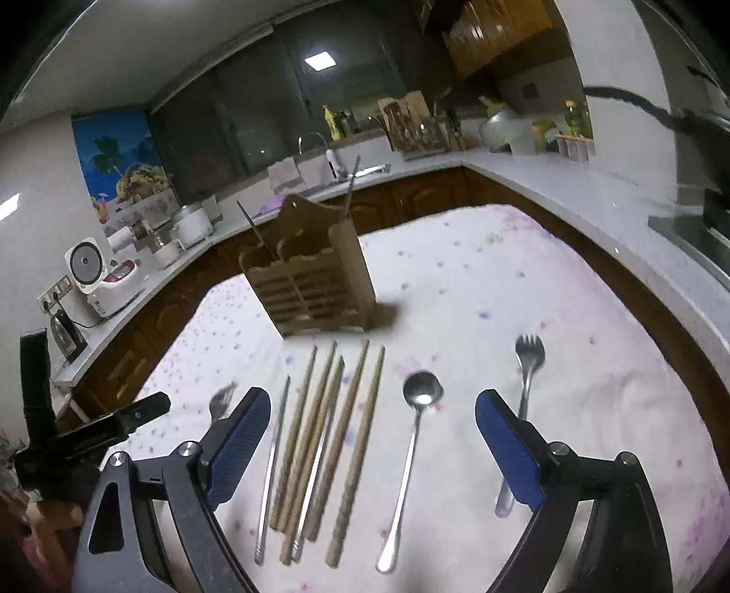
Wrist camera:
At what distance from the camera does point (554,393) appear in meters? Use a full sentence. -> Point (554,393) lies at roughly 0.198 m from the camera.
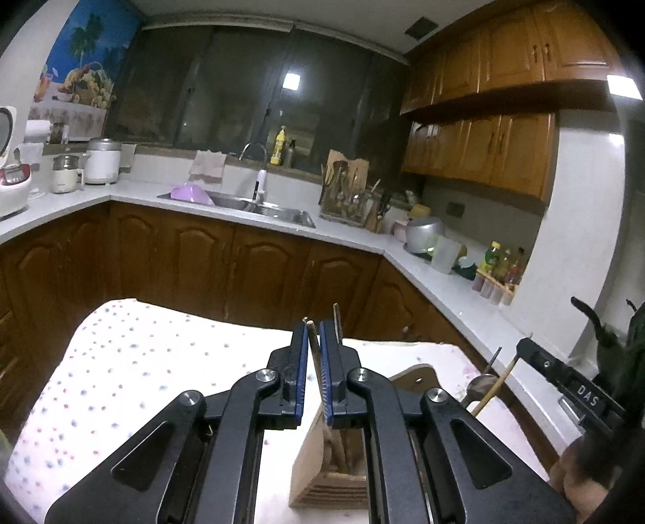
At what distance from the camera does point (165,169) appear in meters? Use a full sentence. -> Point (165,169) lies at roughly 1.393 m from the camera.
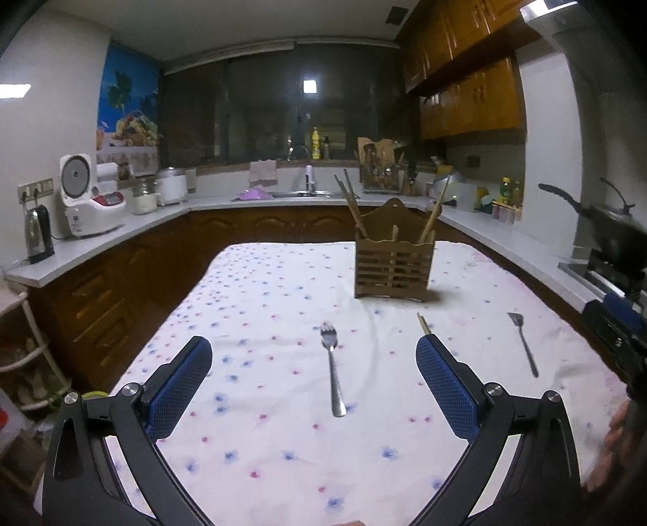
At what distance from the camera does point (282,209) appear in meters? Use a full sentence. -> Point (282,209) lies at roughly 1.430 m from the camera.
